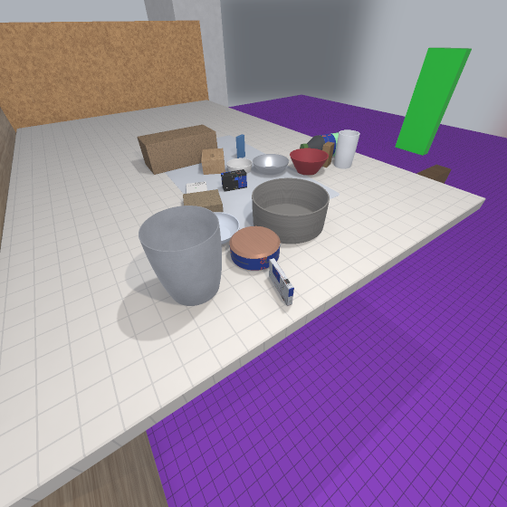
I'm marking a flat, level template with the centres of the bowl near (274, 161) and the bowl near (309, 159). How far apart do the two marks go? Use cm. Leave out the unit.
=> 10
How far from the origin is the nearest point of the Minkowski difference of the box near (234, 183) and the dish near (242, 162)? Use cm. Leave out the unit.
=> 5
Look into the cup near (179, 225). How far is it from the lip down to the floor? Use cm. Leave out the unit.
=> 11
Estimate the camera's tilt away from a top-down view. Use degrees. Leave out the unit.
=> 49
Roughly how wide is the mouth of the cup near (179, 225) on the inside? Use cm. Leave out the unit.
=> 10
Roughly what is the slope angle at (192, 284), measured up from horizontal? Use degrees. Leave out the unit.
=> 84
